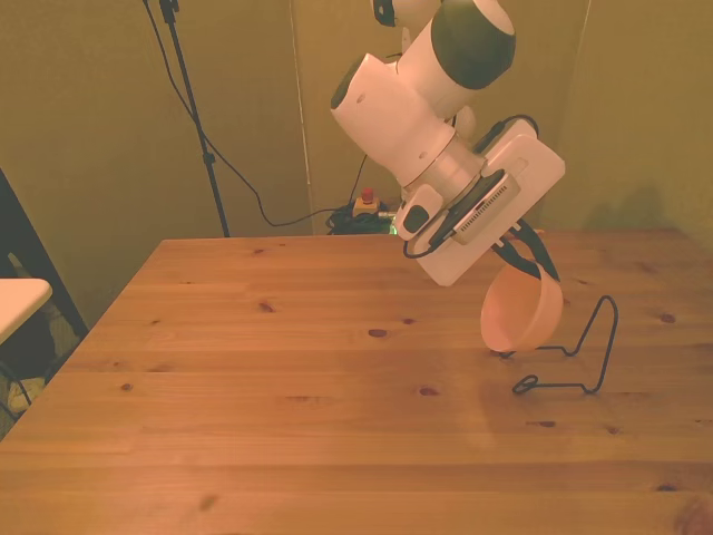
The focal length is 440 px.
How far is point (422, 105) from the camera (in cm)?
46.9
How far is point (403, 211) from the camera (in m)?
0.52
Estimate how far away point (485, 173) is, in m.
0.50
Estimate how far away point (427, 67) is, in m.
0.48
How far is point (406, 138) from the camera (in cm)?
46.5
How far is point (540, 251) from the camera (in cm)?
52.9
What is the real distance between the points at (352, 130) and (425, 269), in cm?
18.1
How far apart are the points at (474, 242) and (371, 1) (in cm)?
55.9
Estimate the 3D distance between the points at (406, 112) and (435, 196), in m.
0.10
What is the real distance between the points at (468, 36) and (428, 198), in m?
0.17
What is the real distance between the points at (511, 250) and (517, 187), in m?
0.08
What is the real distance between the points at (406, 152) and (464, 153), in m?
0.06
